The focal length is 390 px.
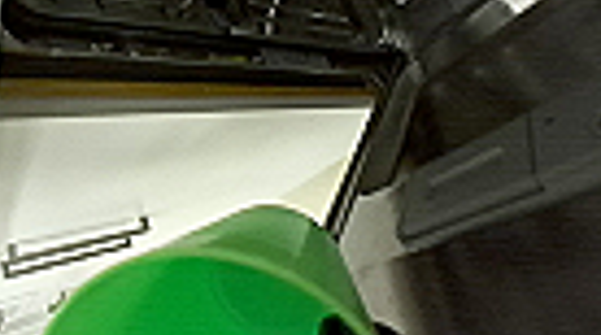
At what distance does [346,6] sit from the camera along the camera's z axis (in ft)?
2.376

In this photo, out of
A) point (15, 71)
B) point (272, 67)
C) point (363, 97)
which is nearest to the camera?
point (15, 71)

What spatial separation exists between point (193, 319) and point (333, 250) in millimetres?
65

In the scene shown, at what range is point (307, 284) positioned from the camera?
0.098 meters

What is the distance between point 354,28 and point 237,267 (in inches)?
26.04

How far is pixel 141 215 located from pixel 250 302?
0.612 metres

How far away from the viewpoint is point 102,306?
4.55 inches

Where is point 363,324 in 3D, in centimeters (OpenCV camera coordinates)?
(1.4, 3.6, 9.2)

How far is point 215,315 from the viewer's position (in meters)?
0.166

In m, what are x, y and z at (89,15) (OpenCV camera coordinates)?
(-0.187, -0.136, 0.341)

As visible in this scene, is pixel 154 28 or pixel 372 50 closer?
pixel 154 28

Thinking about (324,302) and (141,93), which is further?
(141,93)

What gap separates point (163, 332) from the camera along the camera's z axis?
0.147 metres

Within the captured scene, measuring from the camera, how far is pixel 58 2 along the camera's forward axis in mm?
338

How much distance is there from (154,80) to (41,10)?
0.116 m

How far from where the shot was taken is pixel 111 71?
1.218 feet

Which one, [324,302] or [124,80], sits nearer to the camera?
[324,302]

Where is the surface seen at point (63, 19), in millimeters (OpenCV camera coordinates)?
(-204, -128, 329)

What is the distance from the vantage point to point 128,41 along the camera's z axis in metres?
0.379

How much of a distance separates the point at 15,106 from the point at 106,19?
0.109 m

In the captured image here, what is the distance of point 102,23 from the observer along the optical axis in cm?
35.0

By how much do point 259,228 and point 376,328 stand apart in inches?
1.76

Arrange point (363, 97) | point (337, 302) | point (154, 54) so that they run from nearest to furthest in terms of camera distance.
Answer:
1. point (337, 302)
2. point (154, 54)
3. point (363, 97)
